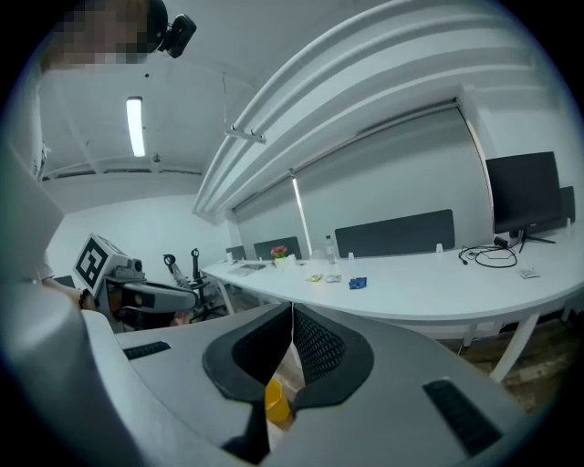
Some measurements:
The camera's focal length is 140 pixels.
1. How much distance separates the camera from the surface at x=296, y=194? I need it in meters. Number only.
1.62
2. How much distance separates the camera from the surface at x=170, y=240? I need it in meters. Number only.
2.41
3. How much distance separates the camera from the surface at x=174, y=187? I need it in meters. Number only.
2.62
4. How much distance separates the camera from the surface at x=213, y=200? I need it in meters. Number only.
2.64
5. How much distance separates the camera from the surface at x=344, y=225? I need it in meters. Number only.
1.28
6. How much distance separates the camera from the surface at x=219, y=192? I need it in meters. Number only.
2.42
